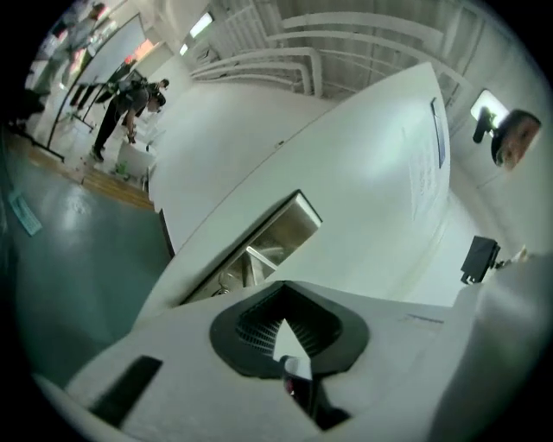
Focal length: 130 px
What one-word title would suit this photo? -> Workshop
how far between the point at column 273, row 251 and the surface at column 276, row 155 -> I'd say 12.2 centimeters.
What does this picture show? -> A fisheye view of an indoor space with a large white surface that has a rectangular opening, a dark ribbed piece in front of it, and people in the background at the upper left.
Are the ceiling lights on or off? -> They are on
